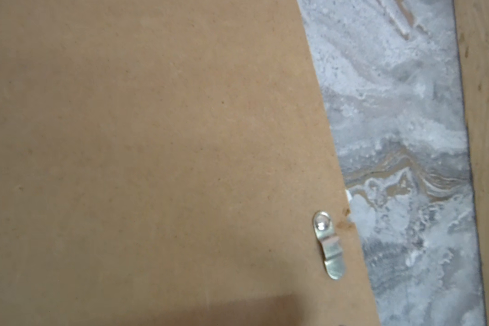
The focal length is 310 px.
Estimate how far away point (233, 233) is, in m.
0.108
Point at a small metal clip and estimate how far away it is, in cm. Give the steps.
Pixel: (332, 253)
Endpoints: (320, 212), (339, 277)
Size in pixels = sqrt((339 - 320)^2 + (277 - 212)^2) = 68 px
Physical size: about 2.4 cm
Distance from the camera = focal length * physical size / size in pixels = 310 * 2.4 / 68 = 10.9 cm
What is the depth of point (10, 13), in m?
0.095
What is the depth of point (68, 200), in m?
0.094
